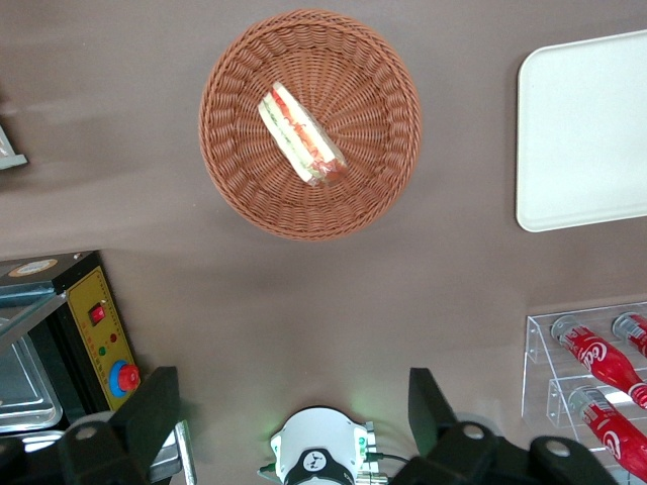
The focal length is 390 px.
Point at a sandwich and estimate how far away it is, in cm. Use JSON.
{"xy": [301, 135], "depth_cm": 47.1}
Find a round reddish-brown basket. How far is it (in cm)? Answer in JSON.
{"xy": [242, 193], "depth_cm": 55.9}
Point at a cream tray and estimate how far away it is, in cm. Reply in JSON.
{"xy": [581, 131], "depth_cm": 56.8}
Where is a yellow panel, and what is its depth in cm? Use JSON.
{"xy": [97, 327], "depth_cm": 60.4}
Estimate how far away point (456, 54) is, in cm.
53.2
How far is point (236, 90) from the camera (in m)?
0.523
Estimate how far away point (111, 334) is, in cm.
63.8
